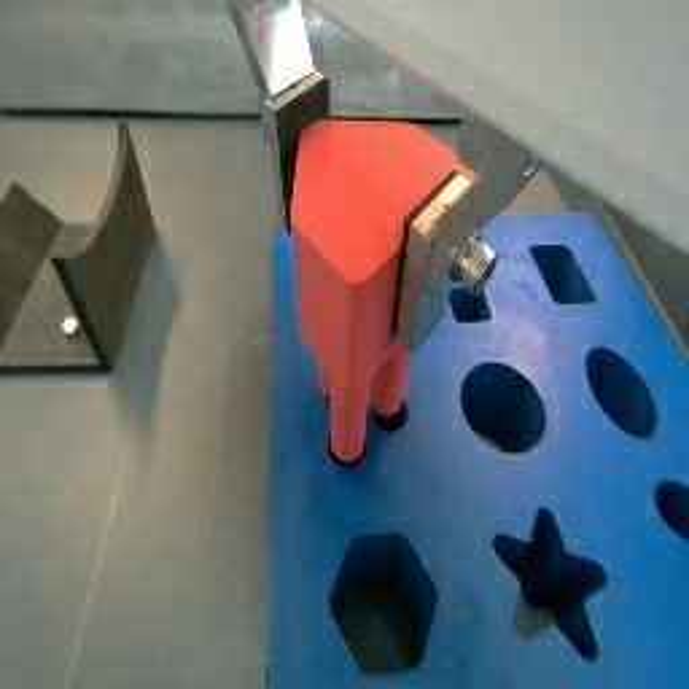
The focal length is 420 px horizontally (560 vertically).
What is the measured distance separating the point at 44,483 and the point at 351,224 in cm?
22.9

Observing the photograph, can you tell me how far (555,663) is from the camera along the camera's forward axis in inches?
6.14

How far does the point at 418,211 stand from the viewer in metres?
0.12

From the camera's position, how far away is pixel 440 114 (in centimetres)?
46.4

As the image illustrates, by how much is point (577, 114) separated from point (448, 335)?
17.9cm

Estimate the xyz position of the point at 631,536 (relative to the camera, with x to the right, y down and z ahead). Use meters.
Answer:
(0.129, 0.063, 0.181)

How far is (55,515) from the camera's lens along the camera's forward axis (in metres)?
0.23

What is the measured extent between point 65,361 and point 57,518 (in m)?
0.08

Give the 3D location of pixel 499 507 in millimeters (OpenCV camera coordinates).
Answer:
(73, 55, 187)

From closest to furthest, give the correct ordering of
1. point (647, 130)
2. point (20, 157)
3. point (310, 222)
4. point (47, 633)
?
point (647, 130), point (310, 222), point (47, 633), point (20, 157)

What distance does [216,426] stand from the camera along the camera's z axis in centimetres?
26.4

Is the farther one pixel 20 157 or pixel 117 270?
pixel 20 157

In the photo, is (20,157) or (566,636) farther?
(20,157)

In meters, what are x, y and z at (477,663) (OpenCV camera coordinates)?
(0.053, 0.089, 0.155)

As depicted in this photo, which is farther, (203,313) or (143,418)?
(203,313)

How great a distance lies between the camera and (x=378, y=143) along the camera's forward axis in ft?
0.44

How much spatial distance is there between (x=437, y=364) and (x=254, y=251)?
18.5 centimetres

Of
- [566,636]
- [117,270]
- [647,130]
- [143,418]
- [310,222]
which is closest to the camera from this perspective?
[647,130]

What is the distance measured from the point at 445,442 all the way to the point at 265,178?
28.2 centimetres

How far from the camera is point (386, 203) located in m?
0.12

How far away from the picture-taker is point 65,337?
11.42 inches

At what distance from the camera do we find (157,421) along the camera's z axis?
0.869 feet

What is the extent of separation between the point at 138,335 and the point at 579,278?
30.4 cm
